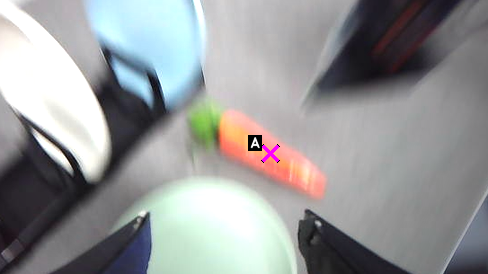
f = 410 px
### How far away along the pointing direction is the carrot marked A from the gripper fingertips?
about 0.336 meters

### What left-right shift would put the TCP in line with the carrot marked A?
right by 0.052 meters

